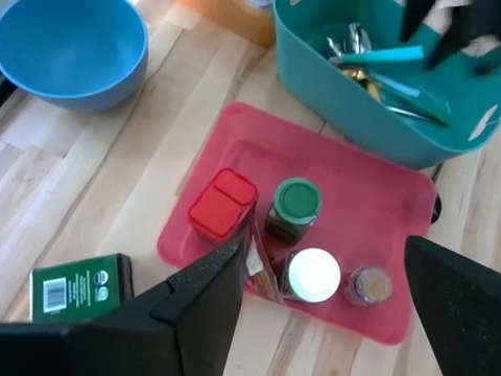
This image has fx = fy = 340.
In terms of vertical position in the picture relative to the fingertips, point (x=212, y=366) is further down.
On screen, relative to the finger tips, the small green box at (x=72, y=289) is lower.
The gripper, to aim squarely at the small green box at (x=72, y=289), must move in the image down.
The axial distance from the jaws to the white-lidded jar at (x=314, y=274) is 147 millimetres.
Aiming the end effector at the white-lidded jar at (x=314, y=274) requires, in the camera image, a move down.
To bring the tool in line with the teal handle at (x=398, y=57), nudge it right.
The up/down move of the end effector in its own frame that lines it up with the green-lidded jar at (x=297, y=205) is 59 millimetres down.
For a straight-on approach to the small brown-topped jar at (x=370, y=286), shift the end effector 63 millimetres to the right and 151 millimetres down.
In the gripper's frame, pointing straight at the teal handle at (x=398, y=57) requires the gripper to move up.
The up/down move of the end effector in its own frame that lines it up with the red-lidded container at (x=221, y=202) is 62 millimetres down.
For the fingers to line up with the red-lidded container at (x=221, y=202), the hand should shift 80 millimetres to the left.
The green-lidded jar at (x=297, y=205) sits 191 millimetres from the gripper's fingertips.
